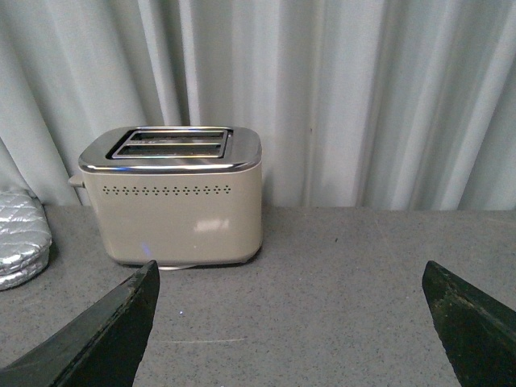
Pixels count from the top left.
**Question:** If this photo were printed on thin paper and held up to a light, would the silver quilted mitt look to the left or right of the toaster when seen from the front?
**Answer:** left

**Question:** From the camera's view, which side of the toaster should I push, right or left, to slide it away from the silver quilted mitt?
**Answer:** left

